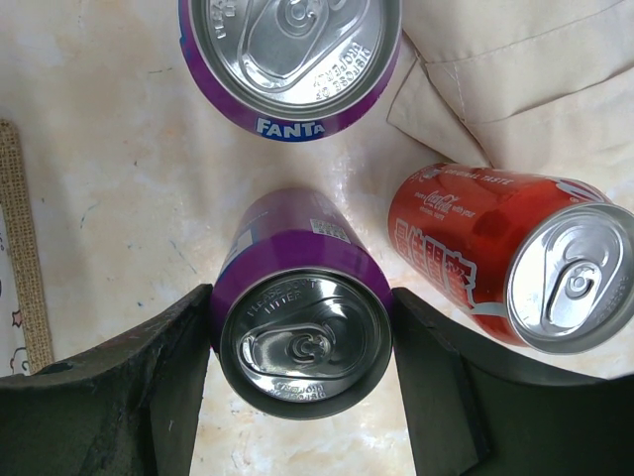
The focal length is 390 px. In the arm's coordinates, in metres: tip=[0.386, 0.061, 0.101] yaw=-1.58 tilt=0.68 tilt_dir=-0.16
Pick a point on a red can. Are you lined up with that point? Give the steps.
Red can: at (529, 252)
Where the gripper would land if it went straight down: (307, 293)
Offset right in the picture: about 0.069 m
Offset up in the picture: about 0.022 m
Picture right, in the arm's axes = (cos(yaw), sin(yaw)) = (cos(-1.58), sin(-1.58)) = (-0.009, -1.000)
Picture up, in the arm's axes = (-sin(yaw), cos(yaw)) = (1.000, -0.009)
Move = offset right * picture right + offset up * picture up = 0.069 * (-0.009, -1.000) + 0.022 * (1.000, -0.009) = (0.021, -0.069) m
Goal = tip + move = (0.386, 0.061) + (0.021, -0.069) = (0.407, -0.008) m
Distance to move = sqrt(0.021^2 + (-0.069)^2) = 0.072 m
Lined up (within 0.02 m)? 0.072 >= 0.02, so no
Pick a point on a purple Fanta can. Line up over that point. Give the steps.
Purple Fanta can: at (293, 69)
Where the gripper would land if it went straight down: (307, 293)
Offset right in the picture: about -0.008 m
Offset up in the picture: about 0.073 m
Picture right, in the arm's axes = (cos(yaw), sin(yaw)) = (cos(-1.58), sin(-1.58)) = (-0.009, -1.000)
Picture up, in the arm's axes = (-sin(yaw), cos(yaw)) = (1.000, -0.009)
Move = offset right * picture right + offset up * picture up = -0.008 * (-0.009, -1.000) + 0.073 * (1.000, -0.009) = (0.073, 0.007) m
Goal = tip + move = (0.386, 0.061) + (0.073, 0.007) = (0.459, 0.068) m
Distance to move = sqrt(0.073^2 + 0.007^2) = 0.073 m
Already lined up (within 0.02 m)? 0.073 >= 0.02, so no
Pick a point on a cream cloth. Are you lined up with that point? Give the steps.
Cream cloth: at (520, 84)
Where the gripper would land if it went straight down: (307, 293)
Offset right in the picture: about 0.110 m
Offset up in the picture: about 0.088 m
Picture right, in the arm's axes = (cos(yaw), sin(yaw)) = (cos(-1.58), sin(-1.58)) = (-0.009, -1.000)
Picture up, in the arm's axes = (-sin(yaw), cos(yaw)) = (1.000, -0.009)
Move = offset right * picture right + offset up * picture up = 0.110 * (-0.009, -1.000) + 0.088 * (1.000, -0.009) = (0.087, -0.111) m
Goal = tip + move = (0.386, 0.061) + (0.087, -0.111) = (0.473, -0.050) m
Distance to move = sqrt(0.087^2 + (-0.111)^2) = 0.141 m
Lined up (within 0.02 m)? 0.141 >= 0.02, so no
